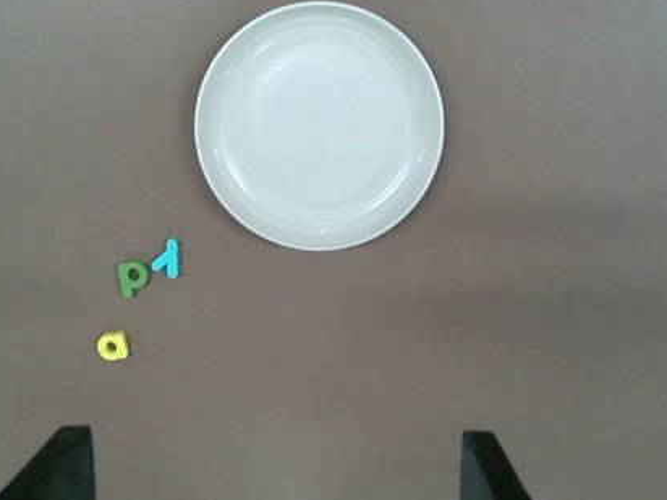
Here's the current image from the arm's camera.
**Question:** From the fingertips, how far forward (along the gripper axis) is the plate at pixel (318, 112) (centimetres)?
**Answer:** About 36.6 cm.

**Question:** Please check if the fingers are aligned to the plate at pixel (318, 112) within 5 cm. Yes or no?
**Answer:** No.

